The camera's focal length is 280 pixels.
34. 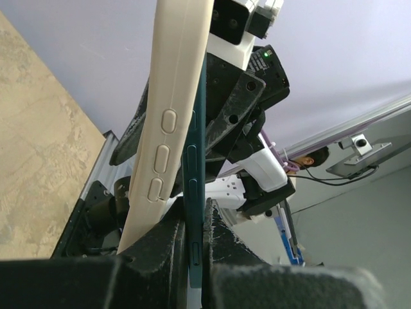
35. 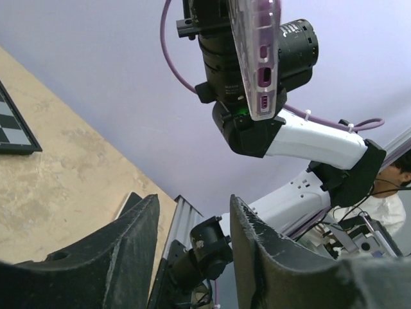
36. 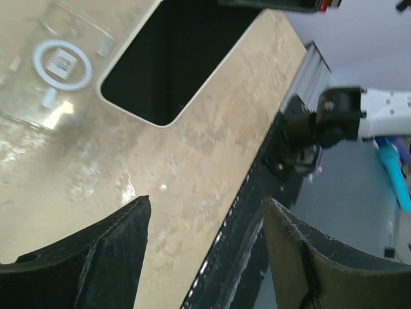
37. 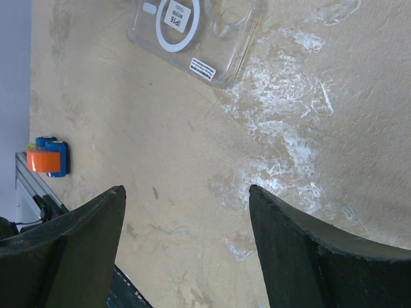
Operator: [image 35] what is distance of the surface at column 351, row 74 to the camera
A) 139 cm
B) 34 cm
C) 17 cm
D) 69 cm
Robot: D) 69 cm
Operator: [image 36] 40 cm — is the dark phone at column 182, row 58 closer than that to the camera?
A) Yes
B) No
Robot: A) Yes
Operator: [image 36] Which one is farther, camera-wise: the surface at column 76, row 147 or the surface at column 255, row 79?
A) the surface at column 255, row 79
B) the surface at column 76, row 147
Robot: A) the surface at column 255, row 79
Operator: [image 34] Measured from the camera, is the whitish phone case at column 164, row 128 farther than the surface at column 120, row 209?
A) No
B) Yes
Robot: A) No
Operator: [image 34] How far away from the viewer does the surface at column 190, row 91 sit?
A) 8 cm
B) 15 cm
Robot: A) 8 cm
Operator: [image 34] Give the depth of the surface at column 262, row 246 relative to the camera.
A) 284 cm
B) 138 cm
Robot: A) 284 cm
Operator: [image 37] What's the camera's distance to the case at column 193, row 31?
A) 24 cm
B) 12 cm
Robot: A) 24 cm
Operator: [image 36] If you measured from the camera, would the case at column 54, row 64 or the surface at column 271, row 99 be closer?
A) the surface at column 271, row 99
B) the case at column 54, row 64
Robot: B) the case at column 54, row 64
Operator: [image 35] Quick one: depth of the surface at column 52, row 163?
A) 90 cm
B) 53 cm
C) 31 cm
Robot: B) 53 cm
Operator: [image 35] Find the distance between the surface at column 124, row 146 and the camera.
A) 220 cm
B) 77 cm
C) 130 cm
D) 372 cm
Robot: B) 77 cm
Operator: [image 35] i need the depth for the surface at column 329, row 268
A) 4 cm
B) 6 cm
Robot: A) 4 cm
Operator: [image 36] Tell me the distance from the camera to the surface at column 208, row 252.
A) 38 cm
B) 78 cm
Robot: A) 38 cm
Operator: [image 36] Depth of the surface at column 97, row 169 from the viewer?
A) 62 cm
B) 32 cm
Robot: B) 32 cm
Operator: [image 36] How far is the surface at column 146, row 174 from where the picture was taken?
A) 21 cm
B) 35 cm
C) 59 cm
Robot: B) 35 cm
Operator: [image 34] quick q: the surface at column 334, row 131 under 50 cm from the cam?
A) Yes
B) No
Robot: B) No
